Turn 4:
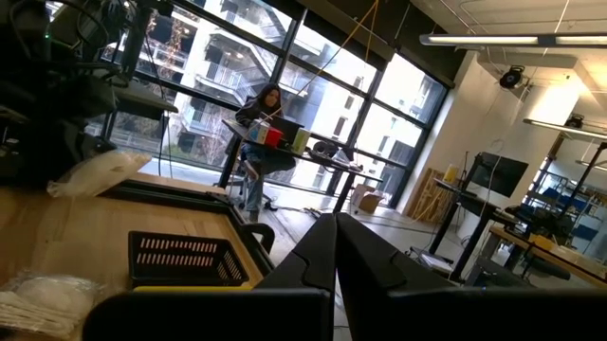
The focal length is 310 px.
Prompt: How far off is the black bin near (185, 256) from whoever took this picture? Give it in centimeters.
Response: 49

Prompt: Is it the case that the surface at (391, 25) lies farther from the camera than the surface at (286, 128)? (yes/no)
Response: yes

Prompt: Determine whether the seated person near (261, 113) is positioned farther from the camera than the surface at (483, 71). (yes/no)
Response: no

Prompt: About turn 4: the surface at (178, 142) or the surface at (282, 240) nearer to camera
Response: surface at (282, 240)

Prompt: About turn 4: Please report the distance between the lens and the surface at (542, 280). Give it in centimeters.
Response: 327

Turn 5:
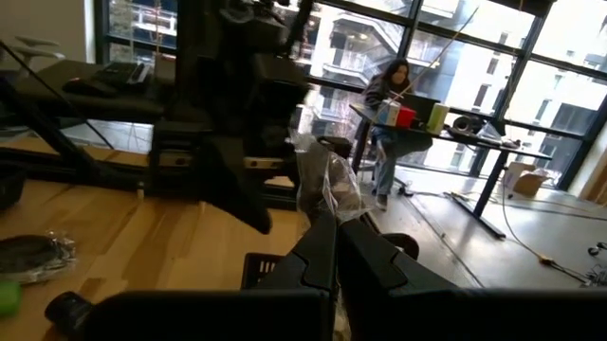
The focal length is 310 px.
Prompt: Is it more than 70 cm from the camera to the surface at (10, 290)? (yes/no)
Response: no

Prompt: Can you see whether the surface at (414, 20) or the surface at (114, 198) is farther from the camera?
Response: surface at (414, 20)

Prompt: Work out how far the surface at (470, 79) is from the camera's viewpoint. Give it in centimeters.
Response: 365

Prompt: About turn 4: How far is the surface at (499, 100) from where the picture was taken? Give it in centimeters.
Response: 524

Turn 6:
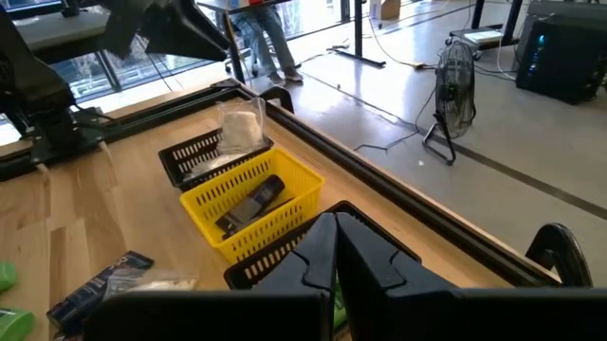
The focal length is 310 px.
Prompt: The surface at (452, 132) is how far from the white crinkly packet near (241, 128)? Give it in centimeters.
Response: 164

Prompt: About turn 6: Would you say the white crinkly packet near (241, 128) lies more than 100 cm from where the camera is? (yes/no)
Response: no

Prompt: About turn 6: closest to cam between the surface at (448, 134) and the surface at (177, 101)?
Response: surface at (177, 101)

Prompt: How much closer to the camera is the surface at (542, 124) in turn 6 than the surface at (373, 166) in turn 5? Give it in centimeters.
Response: 122

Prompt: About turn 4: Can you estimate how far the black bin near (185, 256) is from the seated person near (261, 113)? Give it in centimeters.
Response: 231

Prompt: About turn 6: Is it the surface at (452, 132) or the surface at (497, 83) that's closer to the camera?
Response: surface at (452, 132)

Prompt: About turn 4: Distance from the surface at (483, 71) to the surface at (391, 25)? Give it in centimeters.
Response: 203

